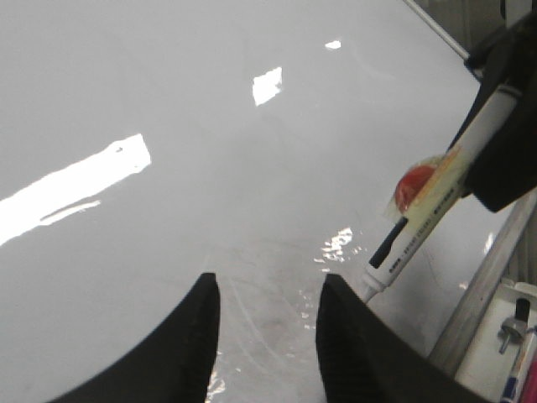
the board near column 169, row 126 left/right from fingers = left 7.2 centimetres
fingertips nearer the rail near column 487, row 286 or the marker near column 424, row 214 = the marker
end effector to the board near column 169, row 126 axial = 21.1 centimetres
